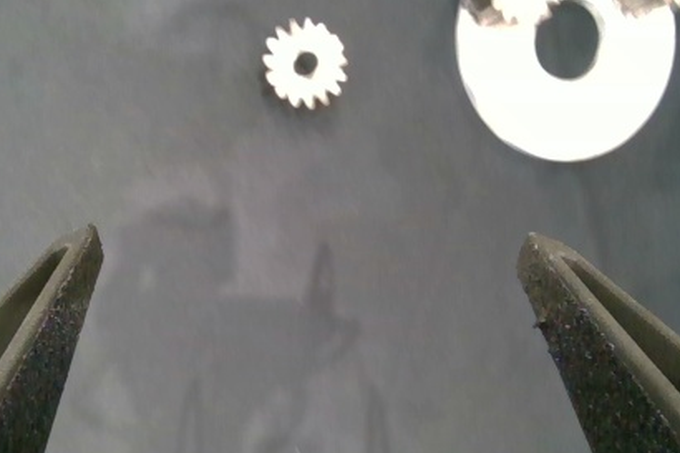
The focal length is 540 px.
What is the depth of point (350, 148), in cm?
30.8
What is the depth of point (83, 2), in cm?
27.6
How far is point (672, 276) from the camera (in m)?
0.35
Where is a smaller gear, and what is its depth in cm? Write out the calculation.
Position in the image: (304, 60)
Endpoints: (298, 26), (312, 108)
Span in the image = √((312 - 298)² + (108 - 26)²) = 83 px
Actual span ≈ 4.1 cm
Depth = focal length × actual span / span in the image = 540 × 4.1 / 83 = 26.7 cm
